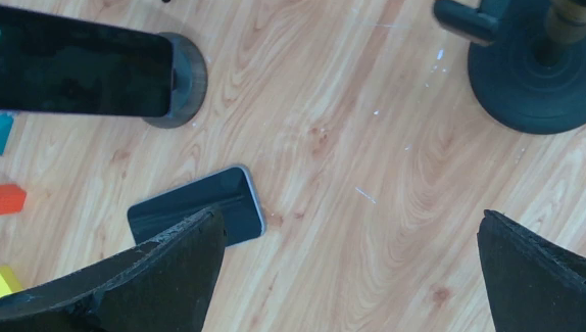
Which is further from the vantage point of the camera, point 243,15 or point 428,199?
point 243,15

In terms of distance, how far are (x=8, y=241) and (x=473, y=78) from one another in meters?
0.555

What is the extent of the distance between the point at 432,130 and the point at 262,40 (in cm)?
17.6

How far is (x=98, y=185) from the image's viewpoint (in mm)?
507

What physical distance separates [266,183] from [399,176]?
0.125m

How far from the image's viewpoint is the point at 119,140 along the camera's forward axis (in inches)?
19.31

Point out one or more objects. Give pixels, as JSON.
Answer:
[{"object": "dark phone", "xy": [209, 203]}]

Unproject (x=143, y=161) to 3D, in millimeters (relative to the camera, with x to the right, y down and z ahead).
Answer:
(-151, -4, 479)

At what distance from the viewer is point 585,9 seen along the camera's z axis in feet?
0.466

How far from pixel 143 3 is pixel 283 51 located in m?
0.166

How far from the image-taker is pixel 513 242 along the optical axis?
0.111 metres

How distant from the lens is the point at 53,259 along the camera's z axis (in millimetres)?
541

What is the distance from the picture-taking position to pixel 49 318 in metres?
0.069

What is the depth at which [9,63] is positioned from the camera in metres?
0.325

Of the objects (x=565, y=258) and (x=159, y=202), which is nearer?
(x=565, y=258)

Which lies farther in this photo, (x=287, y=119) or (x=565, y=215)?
(x=287, y=119)

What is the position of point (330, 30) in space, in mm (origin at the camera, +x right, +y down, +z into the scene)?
(33, -118, 383)

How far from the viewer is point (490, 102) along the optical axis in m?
0.316
